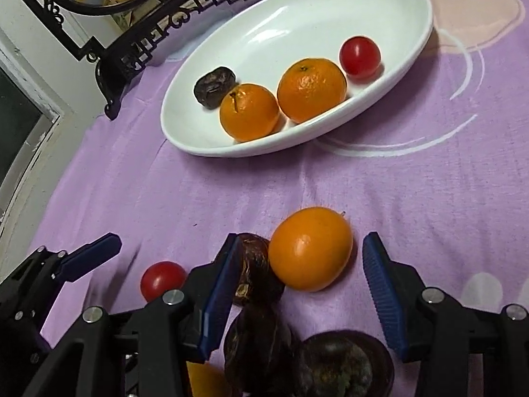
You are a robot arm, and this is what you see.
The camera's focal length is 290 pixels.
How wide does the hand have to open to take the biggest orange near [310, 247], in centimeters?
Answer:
3.9 centimeters
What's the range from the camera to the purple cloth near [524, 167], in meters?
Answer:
0.119 meters
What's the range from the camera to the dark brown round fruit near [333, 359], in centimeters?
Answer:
9.2 centimeters
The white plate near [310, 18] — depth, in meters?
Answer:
0.297 meters
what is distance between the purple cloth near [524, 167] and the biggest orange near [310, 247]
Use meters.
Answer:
0.115 meters
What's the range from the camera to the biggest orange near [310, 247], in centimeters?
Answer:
12.0 centimeters
